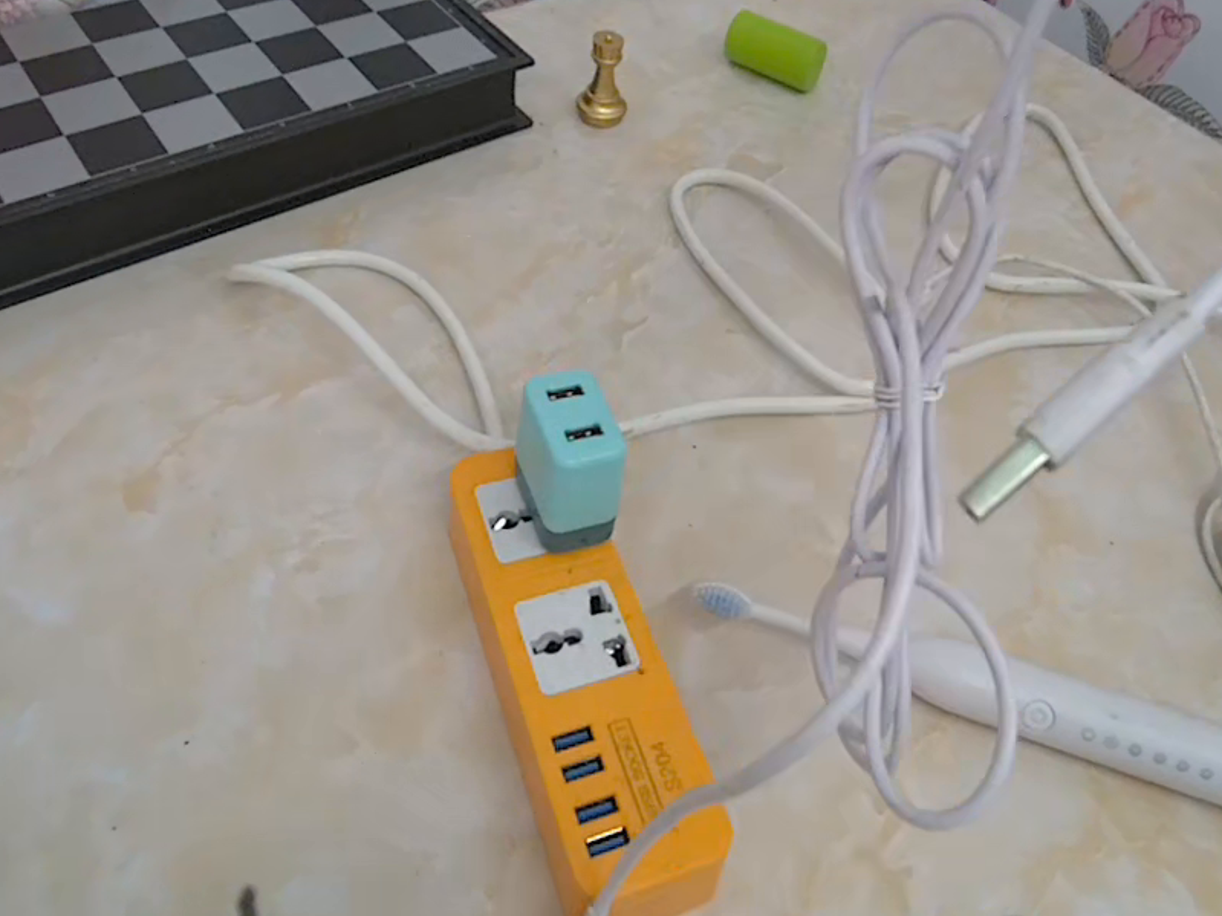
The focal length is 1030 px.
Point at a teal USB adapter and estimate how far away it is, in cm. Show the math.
Position in the image: (569, 456)
Edges: (561, 374), (583, 548)
Size in the image = √((583 − 561)² + (548 − 374)²) = 175 px
Physical size ≈ 5.6 cm
Depth = focal length × physical size ÷ size in the image = 1030 × 5.6 ÷ 175 = 33.0 cm
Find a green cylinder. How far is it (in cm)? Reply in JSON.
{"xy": [774, 51], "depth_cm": 63.1}
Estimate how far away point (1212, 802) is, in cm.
34.3
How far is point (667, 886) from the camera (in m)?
0.293
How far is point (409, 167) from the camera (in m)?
0.549
